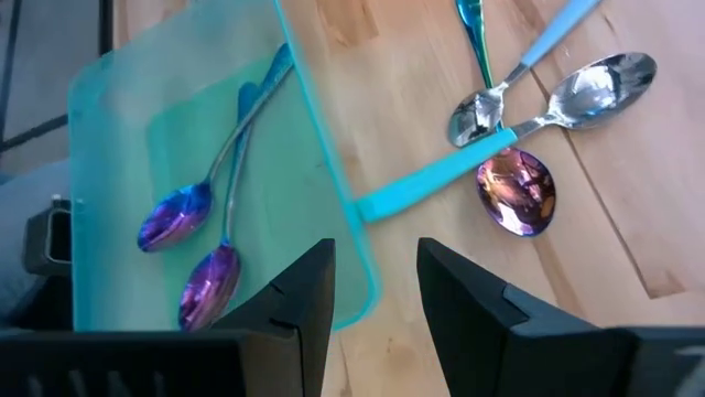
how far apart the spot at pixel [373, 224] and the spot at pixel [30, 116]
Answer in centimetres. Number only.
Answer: 223.5
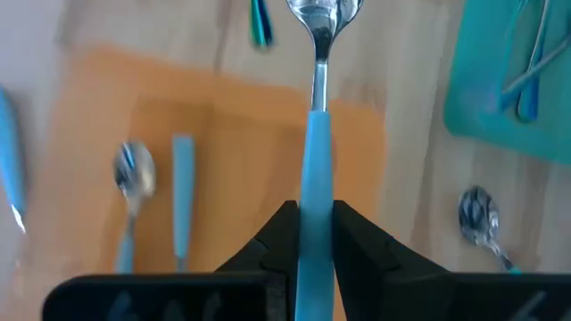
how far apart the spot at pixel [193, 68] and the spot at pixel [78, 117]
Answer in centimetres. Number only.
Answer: 9.3
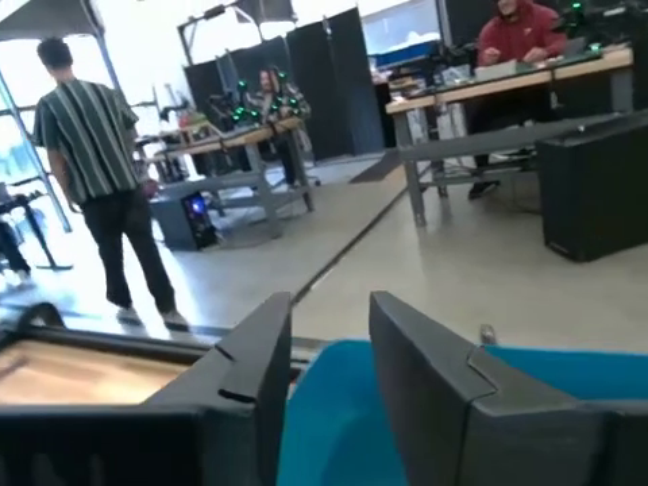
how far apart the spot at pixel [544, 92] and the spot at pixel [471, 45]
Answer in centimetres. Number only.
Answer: 54.6
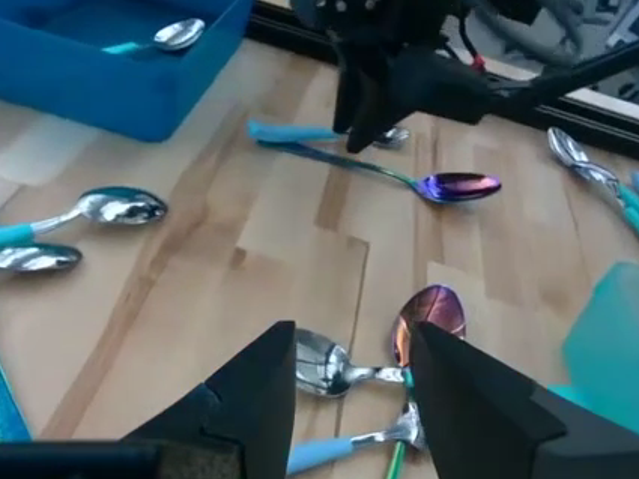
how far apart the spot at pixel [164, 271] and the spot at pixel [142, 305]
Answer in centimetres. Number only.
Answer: 2.9
